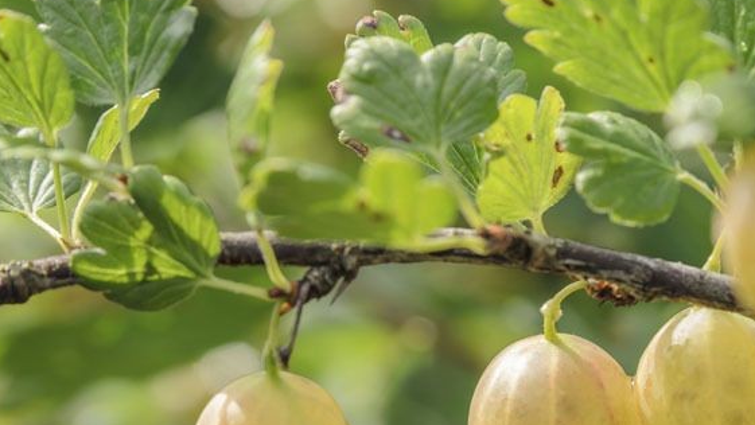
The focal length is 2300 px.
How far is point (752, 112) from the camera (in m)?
0.205
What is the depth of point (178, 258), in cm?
25.7
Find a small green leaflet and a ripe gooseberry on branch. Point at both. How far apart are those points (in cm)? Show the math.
Small green leaflet: pixel (351, 203), depth ≈ 23.3 cm
Ripe gooseberry on branch: pixel (715, 402), depth ≈ 24.9 cm
Gap in the image plane ≈ 4.3 cm
Depth gap = 24.9 − 23.3 = 1.6 cm
Distance = √(gap in the image plane² + depth gap²) = √(4.3² + 1.6²) = 4.6 cm
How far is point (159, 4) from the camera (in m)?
0.274
